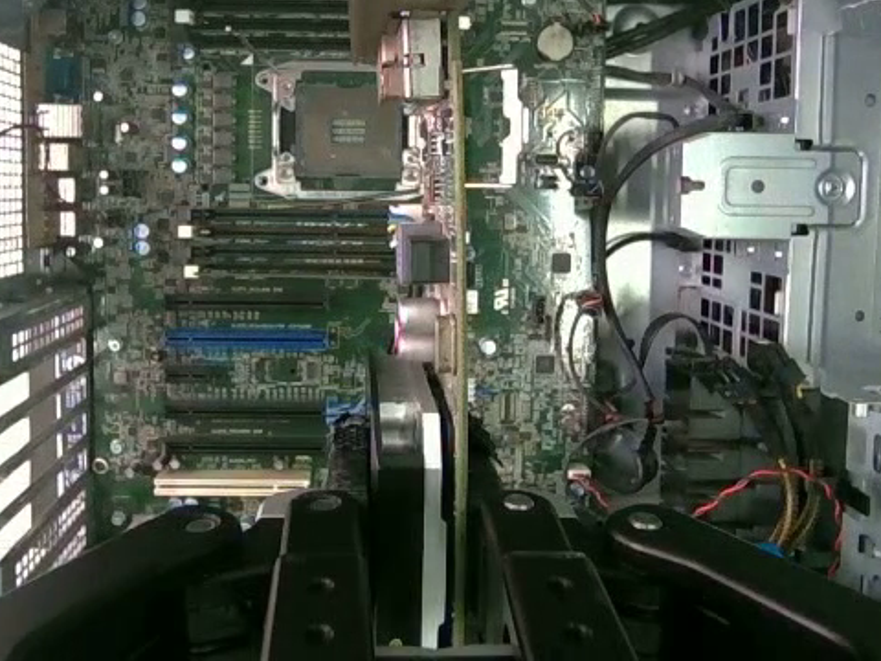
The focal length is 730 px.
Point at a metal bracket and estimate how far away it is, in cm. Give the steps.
Pixel: (753, 184)
Endpoints: (683, 186), (861, 186)
Apparent size = 861 - 683 = 178 px
True size ≈ 8.3 cm
Depth = focal length · true size / apparent size = 730 · 8.3 / 178 = 34.0 cm
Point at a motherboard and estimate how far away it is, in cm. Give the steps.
Pixel: (252, 191)
Endpoints: (80, 251), (589, 199)
Apparent size = √((589 - 80)² + (251 - 199)²) = 512 px
True size ≈ 28.5 cm
Depth = focal length · true size / apparent size = 730 · 28.5 / 512 = 40.6 cm
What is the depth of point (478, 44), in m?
0.399
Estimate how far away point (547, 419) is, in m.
0.413
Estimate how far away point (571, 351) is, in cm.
40.7
